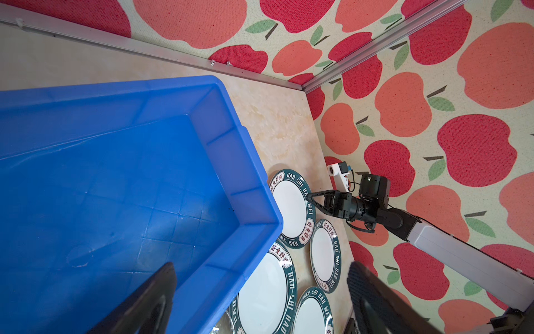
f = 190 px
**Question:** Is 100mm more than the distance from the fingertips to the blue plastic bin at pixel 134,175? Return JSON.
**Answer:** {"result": false}

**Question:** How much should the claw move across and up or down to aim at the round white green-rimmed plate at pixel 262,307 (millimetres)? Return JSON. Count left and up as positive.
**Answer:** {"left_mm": -1, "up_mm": -299}

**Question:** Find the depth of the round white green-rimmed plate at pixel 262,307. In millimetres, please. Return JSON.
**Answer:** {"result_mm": 353}

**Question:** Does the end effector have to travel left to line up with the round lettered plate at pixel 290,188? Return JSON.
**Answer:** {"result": false}

